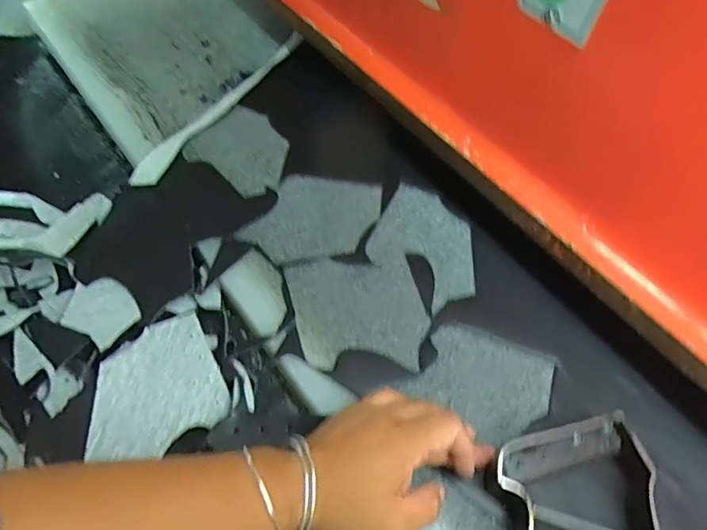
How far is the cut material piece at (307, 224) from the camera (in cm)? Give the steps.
Edge pixels: (235, 233), (356, 247)
True size ≈ 12.0 cm
Size in the image = √((356 - 235)² + (247 - 233)²) = 122 px
Focal length ≈ 510 px
Distance = focal length · true size / size in the image = 510 · 12.0 / 122 = 50.2 cm
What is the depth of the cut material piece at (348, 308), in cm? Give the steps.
Edge pixels: (295, 318), (430, 319)
True size ≈ 11.8 cm
Size in the image = √((430 - 295)² + (319 - 318)²) = 135 px
Distance = focal length · true size / size in the image = 510 · 11.8 / 135 = 44.6 cm
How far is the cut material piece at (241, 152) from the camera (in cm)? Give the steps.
Edge pixels: (196, 136), (278, 188)
True size ≈ 10.3 cm
Size in the image = √((278 - 196)² + (188 - 136)²) = 97 px
Distance = focal length · true size / size in the image = 510 · 10.3 / 97 = 54.2 cm
